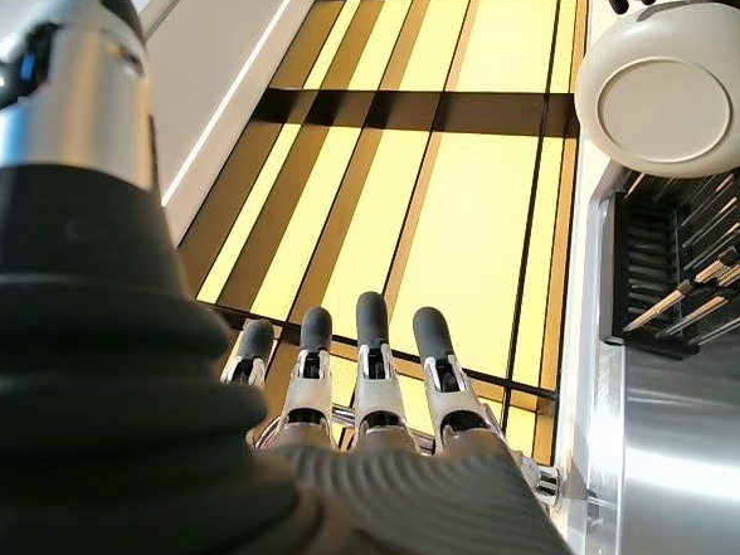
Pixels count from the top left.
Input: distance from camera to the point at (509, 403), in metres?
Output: Roughly 0.622 m.
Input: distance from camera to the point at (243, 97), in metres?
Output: Roughly 0.932 m.
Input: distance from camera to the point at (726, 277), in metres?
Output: Roughly 0.341 m.
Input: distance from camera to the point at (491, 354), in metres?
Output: Roughly 0.678 m.
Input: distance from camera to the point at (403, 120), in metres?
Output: Roughly 0.972 m.
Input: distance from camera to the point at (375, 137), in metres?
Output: Roughly 0.986 m.
